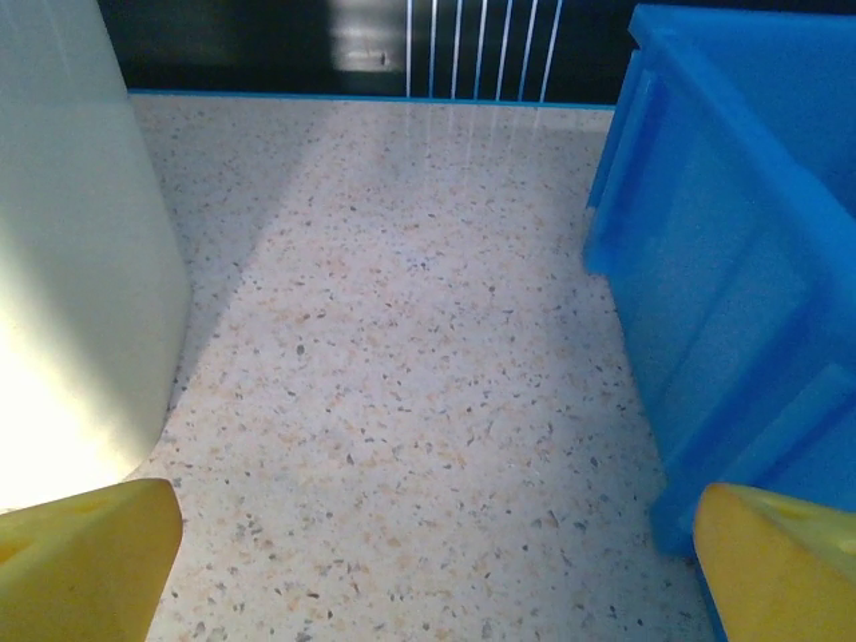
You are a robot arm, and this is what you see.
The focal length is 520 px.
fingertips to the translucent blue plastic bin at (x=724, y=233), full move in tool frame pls right by 8.2 cm; up by 2.8 cm; forward by 7.6 cm
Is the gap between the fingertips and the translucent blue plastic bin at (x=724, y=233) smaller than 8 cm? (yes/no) no
